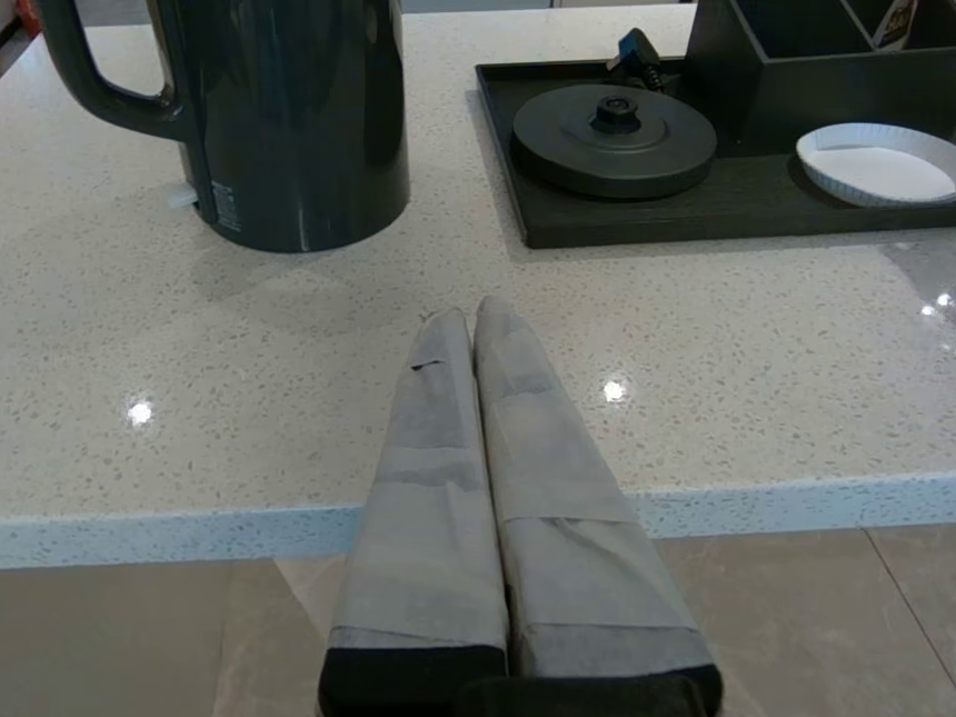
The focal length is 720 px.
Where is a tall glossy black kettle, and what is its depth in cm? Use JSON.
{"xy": [277, 107], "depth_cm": 36.6}
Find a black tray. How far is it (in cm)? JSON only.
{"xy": [756, 198], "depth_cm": 46.8}
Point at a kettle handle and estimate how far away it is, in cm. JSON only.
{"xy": [149, 115], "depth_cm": 36.1}
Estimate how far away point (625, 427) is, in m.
0.340
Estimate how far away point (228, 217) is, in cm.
41.7
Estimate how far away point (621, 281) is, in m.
0.418
